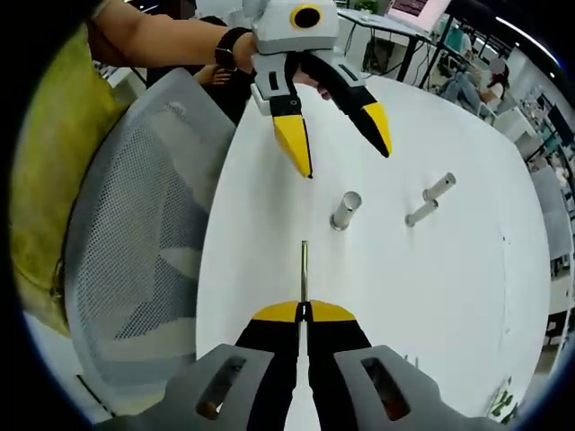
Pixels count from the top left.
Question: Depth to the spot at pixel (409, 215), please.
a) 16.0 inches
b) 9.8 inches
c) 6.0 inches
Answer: b

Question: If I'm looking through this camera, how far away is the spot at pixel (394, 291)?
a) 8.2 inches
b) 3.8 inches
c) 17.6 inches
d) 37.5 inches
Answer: a

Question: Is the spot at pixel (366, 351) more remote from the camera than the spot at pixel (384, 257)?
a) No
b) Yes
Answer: a

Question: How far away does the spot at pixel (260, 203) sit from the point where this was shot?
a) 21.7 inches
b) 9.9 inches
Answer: b

